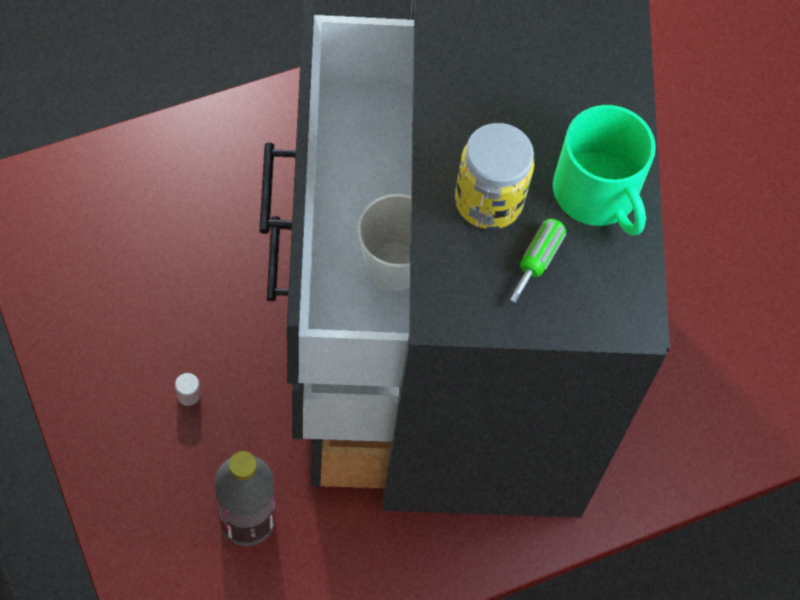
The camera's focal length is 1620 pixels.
| the mug at (605, 156) depth from viewpoint | 1.6 m. |
| point (572, 35) depth from viewpoint | 1.7 m. |
| the screwdriver at (540, 253) depth from viewpoint | 1.6 m. |
| the cup at (387, 241) depth from viewpoint | 1.8 m. |
| the cylinder at (187, 389) depth from viewpoint | 2.0 m. |
| point (283, 121) depth from viewpoint | 2.2 m. |
| point (245, 524) camera depth | 1.9 m. |
